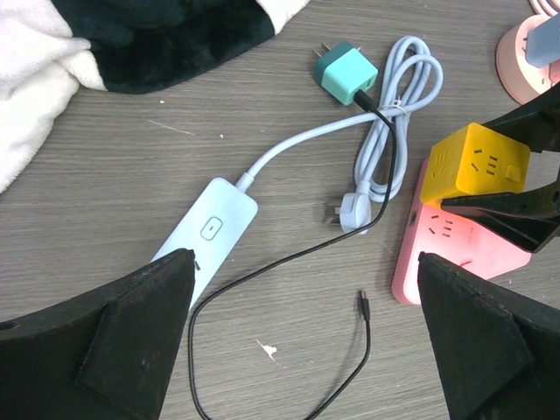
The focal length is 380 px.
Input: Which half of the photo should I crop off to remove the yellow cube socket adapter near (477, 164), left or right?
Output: right
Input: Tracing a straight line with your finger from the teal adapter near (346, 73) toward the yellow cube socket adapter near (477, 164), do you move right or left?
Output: right
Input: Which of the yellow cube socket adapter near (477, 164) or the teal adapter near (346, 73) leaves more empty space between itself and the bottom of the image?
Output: the teal adapter
